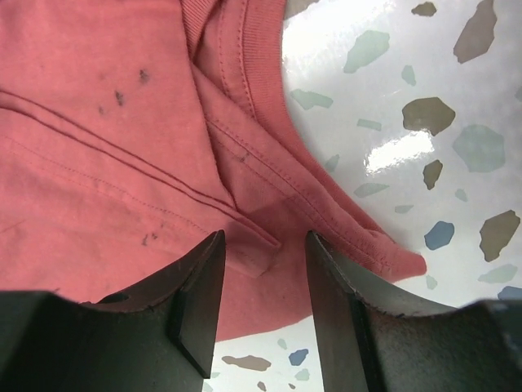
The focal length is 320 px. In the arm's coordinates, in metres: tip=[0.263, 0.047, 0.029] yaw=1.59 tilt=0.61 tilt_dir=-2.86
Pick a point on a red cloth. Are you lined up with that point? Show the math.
Red cloth: at (149, 138)
Going straight down, the gripper lands at: (265, 237)
Offset right in the image ≈ -0.052 m
Offset up in the image ≈ 0.046 m
Image right, in the arm's axes = (cos(yaw), sin(yaw)) = (cos(1.59), sin(1.59)) = (-0.019, 1.000)
Image up, in the arm's axes = (-sin(yaw), cos(yaw)) = (-1.000, -0.019)
Move = offset right × image right + offset up × image up = -0.052 × (-0.019, 1.000) + 0.046 × (-1.000, -0.019) = (-0.045, -0.053) m
Target = tip + move = (0.263, 0.047) + (-0.045, -0.053) = (0.218, -0.006) m
Distance to move = √((-0.045)² + (-0.053)²) = 0.070 m
Lined up (within 0.02 m)? 0.070 ≥ 0.02, so no
